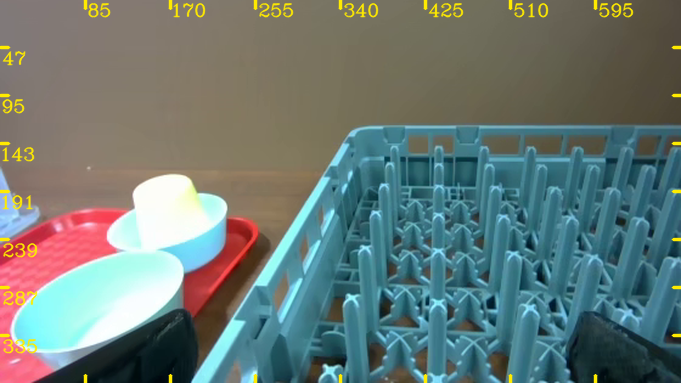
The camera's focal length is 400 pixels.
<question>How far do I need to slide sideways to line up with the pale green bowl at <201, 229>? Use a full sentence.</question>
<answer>The lateral move that lines the hand up with the pale green bowl at <201, 229> is 196 mm left.</answer>
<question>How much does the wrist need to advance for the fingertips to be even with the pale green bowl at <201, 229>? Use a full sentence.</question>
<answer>The remaining forward travel before the fingers are even with the pale green bowl at <201, 229> is 284 mm.</answer>
